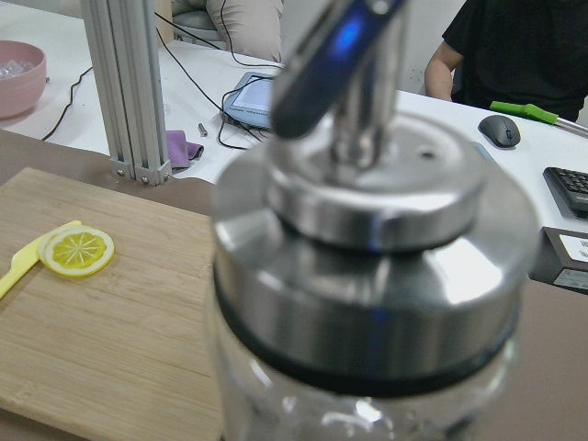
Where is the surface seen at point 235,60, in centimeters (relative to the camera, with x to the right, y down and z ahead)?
(-15.7, -42.0, 112.1)

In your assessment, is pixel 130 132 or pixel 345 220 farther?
pixel 130 132

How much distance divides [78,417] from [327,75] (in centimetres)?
29.5

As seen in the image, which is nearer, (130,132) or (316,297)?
(316,297)

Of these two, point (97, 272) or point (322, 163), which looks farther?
point (97, 272)

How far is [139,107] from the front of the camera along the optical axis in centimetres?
46.1

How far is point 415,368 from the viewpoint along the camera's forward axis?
20.3 cm

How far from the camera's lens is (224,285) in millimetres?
218

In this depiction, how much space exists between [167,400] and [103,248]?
16.8cm

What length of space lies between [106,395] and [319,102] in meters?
0.281

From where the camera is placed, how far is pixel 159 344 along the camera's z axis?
1.141 feet

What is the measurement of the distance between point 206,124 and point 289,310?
0.728 m

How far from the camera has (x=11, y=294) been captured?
1.206 feet

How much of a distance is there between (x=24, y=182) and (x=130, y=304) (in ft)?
0.734

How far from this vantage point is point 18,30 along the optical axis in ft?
3.675

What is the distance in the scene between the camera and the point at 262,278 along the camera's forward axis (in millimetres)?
193

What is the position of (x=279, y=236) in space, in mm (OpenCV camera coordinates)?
(-8, 9, 210)

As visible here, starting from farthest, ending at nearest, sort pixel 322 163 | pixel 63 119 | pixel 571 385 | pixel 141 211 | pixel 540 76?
pixel 540 76, pixel 63 119, pixel 141 211, pixel 571 385, pixel 322 163

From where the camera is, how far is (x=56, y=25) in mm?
1176

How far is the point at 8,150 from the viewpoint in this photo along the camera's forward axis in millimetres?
543

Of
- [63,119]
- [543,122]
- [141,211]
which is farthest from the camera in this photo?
[543,122]

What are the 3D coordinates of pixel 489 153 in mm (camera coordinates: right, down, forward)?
(398, -134, 871)

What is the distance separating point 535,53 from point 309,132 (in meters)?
1.329
